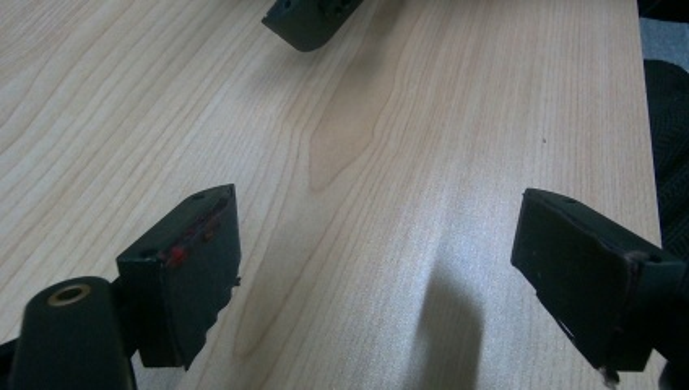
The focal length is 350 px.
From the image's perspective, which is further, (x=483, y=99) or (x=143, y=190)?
(x=483, y=99)

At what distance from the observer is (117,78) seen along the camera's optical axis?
146mm

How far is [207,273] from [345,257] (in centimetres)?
5.2

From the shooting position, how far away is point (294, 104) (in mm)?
147

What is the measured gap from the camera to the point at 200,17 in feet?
0.554

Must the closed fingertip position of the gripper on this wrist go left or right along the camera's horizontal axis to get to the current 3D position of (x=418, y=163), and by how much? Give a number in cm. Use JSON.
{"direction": "right", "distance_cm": 1.9}

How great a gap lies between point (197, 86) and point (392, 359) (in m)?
0.129

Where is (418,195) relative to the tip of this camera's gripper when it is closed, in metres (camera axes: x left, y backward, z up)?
(-0.018, -0.017, 0.007)

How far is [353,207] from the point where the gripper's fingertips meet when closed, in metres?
0.015

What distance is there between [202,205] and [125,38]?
4.99 inches

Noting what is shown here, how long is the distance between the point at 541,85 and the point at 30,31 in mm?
233

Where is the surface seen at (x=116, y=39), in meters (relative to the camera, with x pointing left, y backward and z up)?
(0.103, -0.157, 0.070)

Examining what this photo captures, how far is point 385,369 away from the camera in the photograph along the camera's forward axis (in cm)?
10.2

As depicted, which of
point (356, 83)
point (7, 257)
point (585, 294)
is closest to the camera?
point (585, 294)

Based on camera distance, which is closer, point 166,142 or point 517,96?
point 166,142

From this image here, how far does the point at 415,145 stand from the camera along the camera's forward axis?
14.2cm

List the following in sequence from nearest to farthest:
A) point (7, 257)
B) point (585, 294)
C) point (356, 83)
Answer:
point (585, 294) → point (7, 257) → point (356, 83)

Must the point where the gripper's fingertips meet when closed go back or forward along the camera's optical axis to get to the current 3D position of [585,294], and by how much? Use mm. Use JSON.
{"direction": "back", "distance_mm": 41}

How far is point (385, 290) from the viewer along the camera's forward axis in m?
0.113

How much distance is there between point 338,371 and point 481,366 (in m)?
0.043

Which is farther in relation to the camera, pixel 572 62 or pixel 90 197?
pixel 572 62

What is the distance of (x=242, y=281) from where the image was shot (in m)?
0.110

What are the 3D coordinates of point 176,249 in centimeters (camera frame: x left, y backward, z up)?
(3.1, -6.4, -1.0)

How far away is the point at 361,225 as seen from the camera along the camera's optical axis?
123 mm

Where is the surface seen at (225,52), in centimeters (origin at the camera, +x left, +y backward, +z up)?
(5.4, -15.8, 6.4)

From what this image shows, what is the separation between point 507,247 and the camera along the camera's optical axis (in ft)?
0.407
